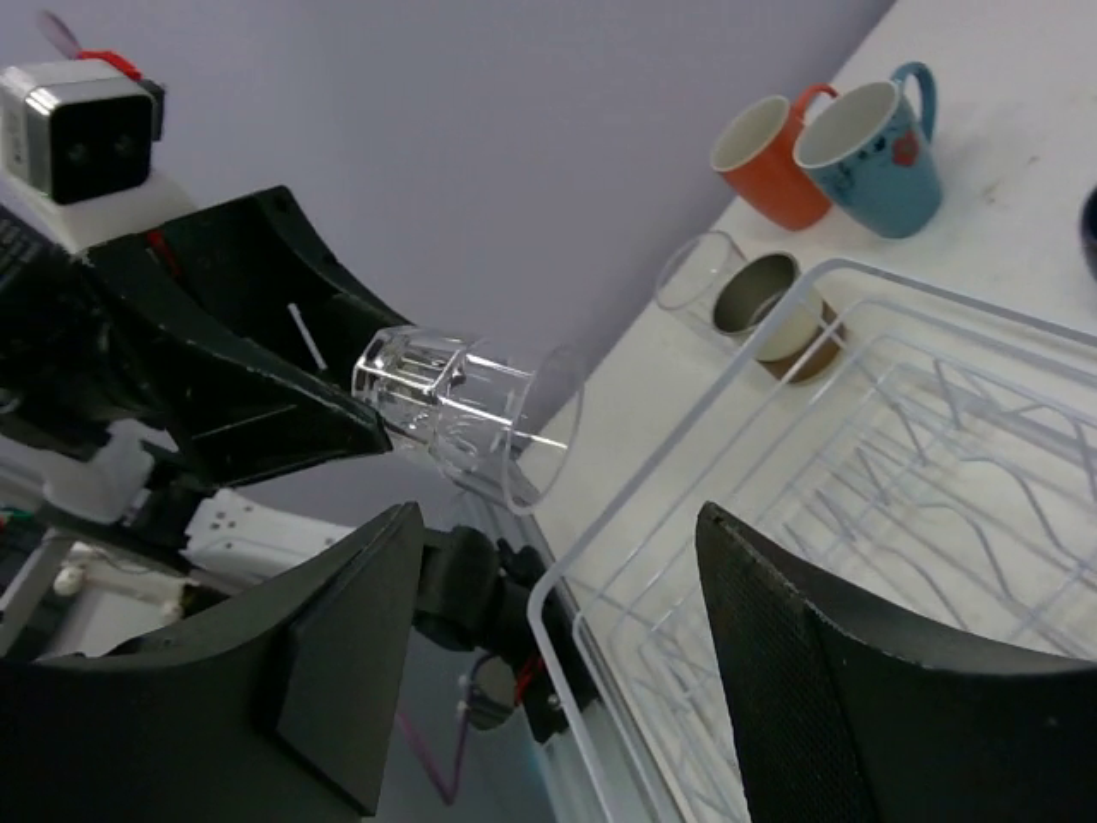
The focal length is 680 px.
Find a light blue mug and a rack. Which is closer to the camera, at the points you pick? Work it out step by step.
Light blue mug: at (863, 150), depth ≈ 46.8 cm
Rack: at (928, 472), depth ≈ 41.6 cm
Depths: 41.6 < 46.8
Closer: rack
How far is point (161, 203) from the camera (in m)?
0.271
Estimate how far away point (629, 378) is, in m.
0.728
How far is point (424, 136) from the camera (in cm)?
67.1
